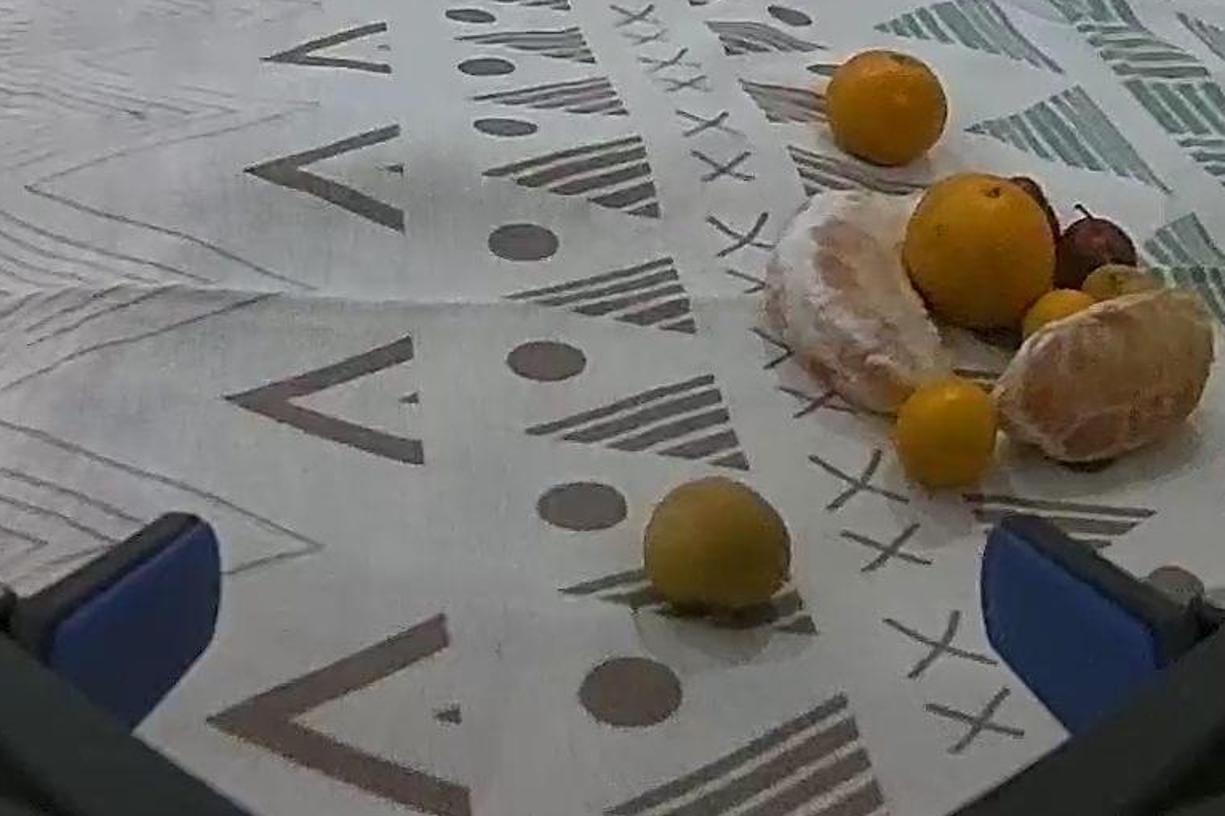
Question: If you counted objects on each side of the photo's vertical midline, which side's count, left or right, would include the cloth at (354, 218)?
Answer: left

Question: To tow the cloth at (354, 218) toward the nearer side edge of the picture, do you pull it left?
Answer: yes

